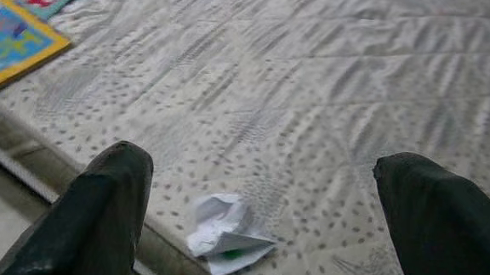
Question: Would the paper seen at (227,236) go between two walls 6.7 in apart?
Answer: Yes

